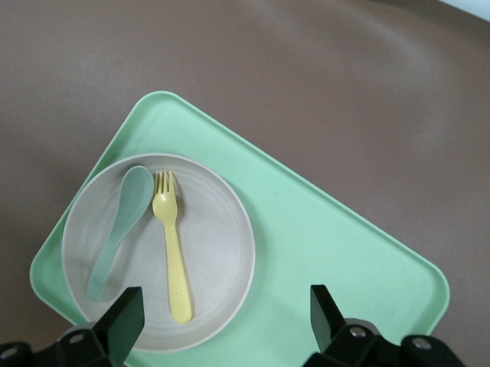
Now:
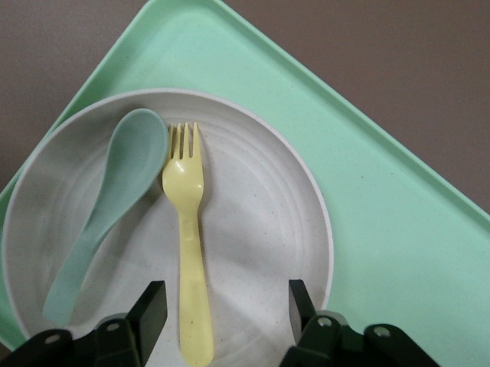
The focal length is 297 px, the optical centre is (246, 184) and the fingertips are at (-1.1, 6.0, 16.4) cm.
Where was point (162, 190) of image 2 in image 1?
[153, 213]
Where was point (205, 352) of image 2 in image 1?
[186, 313]
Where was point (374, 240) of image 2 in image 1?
[288, 234]
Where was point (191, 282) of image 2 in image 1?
[174, 268]
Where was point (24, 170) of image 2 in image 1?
[72, 207]
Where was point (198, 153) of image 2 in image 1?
[172, 188]
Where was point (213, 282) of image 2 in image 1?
[188, 268]
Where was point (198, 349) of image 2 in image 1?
[181, 310]
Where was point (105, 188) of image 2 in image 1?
[119, 214]
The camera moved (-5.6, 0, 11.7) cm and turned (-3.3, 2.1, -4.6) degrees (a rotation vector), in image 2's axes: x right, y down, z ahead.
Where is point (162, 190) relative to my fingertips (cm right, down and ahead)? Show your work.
In image 1: (153, 213)
Lens distortion: small
Without the rotation = (153, 213) rotated by (3.3, -2.1, 4.6) degrees = (140, 188)
Disparity in x = 140 - 162 = -22 px
Pixels from centre = 140 - 246 = -106 px
Depth = (focal length × move right - pixels from centre × move ahead) / disparity = (297 × (-5.6) - (-106) × 11.7) / (-22) = (-1663.2 - (-1240.2)) / (-22) = -423 / (-22) = 19.2 cm
Right of the camera = (x - centre x) × depth / focal length = (162 - 246) × 19.2 / 297 = -5.4 cm
Down from the camera = (y - centre y) × depth / focal length = (190 - 184) × 19.2 / 297 = 0.4 cm
From the fingertips = (right, down, depth) - fingertips = (-5.4, 0.4, 19.2) - (-1.1, 6.0, 16.4) = (-4.3, -5.6, 2.8) cm
Would closing now pinch that exact spot? no
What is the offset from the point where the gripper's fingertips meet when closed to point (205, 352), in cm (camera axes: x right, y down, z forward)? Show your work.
In image 1: (186, 313)
Lens distortion: small
Without the rotation = (186, 313) rotated by (3.3, -2.1, 4.6) degrees = (167, 289)
Disparity in y = 289 - 352 = -63 px
Pixels from centre = 289 - 184 = 105 px
Depth = (focal length × move down - pixels from centre × move ahead) / disparity = (297 × 0 - 105 × 11.7) / (-63) = (0 - 1228.5) / (-63) = -1228.5 / (-63) = 19.5 cm
Right of the camera ≈ -2.7 cm
Down from the camera ≈ 11.2 cm
From the fingertips = (right, down, depth) - fingertips = (-2.7, 11.2, 19.5) - (-1.1, 6.0, 16.4) = (-1.6, 5.2, 3.1) cm
Would closing now pinch that exact spot? no
